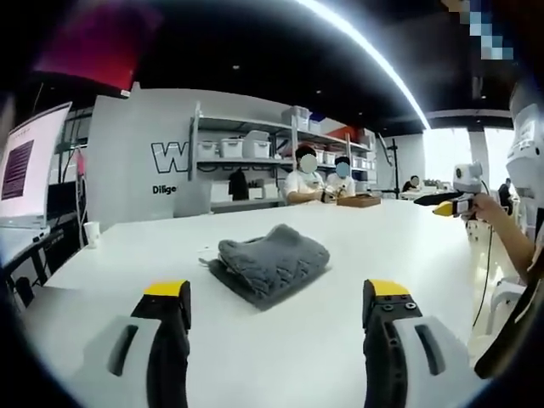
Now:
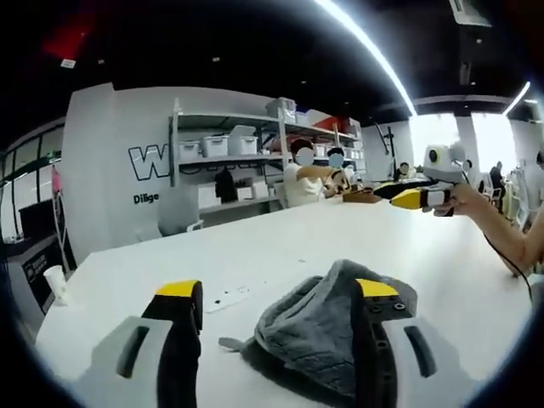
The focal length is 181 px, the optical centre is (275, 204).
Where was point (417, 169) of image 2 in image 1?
[426, 182]
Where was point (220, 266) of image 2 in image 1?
[216, 233]
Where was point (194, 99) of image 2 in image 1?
[214, 103]
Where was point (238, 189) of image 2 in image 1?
[250, 189]
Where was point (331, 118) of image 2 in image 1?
[345, 128]
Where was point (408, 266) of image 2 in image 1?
[349, 246]
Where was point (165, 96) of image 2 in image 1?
[188, 98]
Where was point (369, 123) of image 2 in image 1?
[383, 135]
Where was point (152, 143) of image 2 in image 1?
[173, 140]
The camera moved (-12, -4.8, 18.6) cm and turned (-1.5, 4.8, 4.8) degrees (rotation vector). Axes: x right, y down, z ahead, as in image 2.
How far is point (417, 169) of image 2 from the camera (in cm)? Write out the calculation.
Match in image 1: (426, 182)
Lens distortion: too large to triangulate
Depth ≈ 291.6 cm
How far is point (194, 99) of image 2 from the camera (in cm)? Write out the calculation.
Match in image 1: (214, 103)
Lens distortion: too large to triangulate
Depth ≈ 224.5 cm
